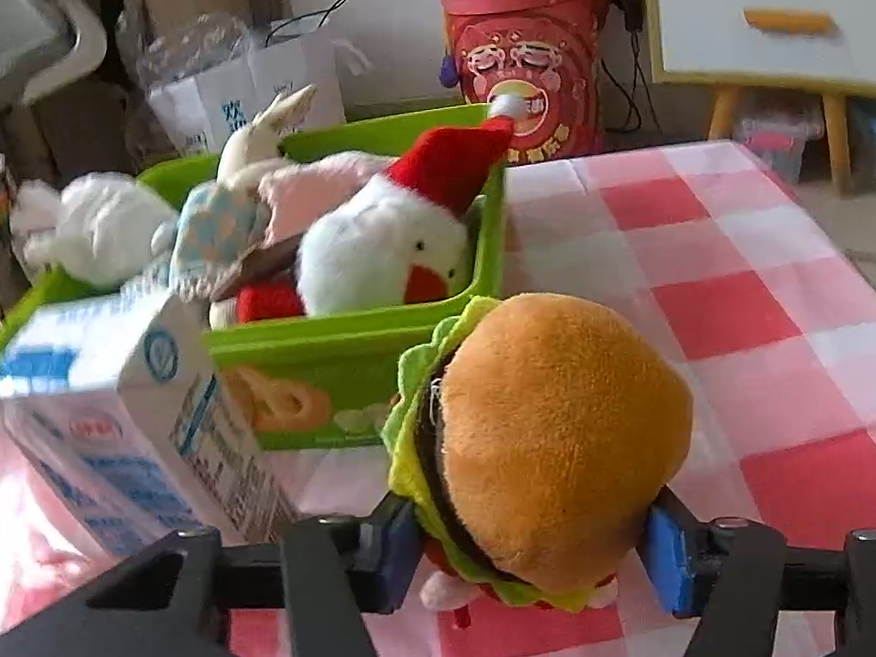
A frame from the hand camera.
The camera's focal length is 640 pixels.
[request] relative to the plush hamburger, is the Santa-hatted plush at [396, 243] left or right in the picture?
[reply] left
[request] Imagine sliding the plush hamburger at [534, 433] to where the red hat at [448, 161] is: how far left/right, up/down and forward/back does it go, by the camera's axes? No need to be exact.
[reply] left: 33 mm; up: 88 mm; forward: 134 mm
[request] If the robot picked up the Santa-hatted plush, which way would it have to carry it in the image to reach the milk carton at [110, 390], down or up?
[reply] down
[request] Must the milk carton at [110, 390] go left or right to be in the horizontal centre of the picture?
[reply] right
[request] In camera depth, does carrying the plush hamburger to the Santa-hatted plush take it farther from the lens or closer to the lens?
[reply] farther
